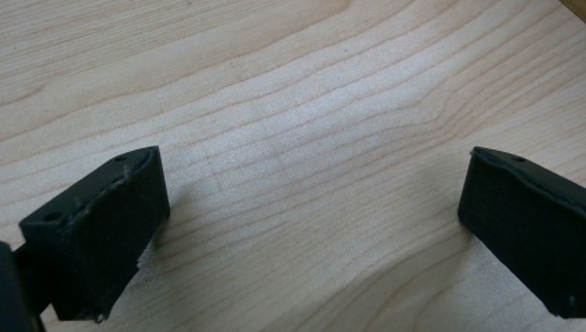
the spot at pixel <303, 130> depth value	0.106 metres
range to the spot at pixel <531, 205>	0.065 metres
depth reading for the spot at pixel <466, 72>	0.118 metres
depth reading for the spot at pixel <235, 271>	0.087 metres
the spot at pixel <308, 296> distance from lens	0.085 metres
